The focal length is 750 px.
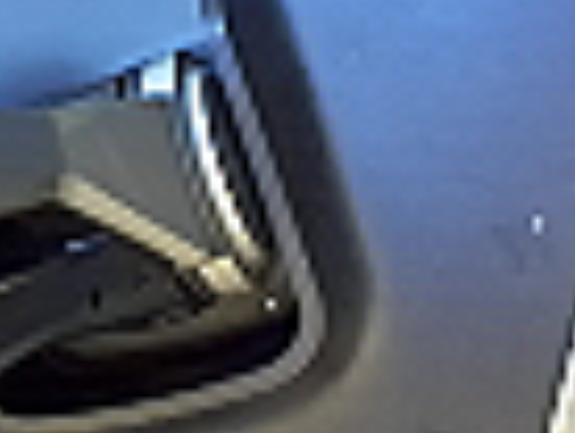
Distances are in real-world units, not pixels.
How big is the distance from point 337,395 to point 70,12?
0.895 feet

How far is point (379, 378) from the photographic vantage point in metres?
0.384

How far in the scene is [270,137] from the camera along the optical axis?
1.280 ft

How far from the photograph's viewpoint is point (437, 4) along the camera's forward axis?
1.249ft

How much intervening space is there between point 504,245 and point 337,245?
0.243 ft

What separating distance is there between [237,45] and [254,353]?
0.522ft

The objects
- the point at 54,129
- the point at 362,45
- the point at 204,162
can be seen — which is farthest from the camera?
the point at 362,45

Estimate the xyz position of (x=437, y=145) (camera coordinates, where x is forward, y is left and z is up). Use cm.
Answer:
(38.0, -6.9, 3.5)

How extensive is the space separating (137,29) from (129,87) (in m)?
0.109

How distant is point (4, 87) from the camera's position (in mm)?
463

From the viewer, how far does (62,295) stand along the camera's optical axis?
0.803 feet

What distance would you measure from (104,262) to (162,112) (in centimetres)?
7.4

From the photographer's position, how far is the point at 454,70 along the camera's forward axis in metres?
0.379

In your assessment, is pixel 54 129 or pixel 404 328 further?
pixel 404 328

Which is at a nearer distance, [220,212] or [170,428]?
[220,212]

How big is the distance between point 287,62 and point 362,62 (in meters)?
0.037

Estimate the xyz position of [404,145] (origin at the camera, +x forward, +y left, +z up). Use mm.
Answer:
(382, -55, 35)

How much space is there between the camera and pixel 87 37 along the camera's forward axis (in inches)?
17.48

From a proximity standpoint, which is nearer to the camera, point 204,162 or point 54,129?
point 54,129

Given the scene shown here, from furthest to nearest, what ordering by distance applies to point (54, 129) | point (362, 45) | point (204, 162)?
point (362, 45) → point (204, 162) → point (54, 129)

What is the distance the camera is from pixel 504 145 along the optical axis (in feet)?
1.234

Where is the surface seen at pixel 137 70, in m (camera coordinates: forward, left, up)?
(0.342, 0.069, 0.068)

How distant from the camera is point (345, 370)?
385mm
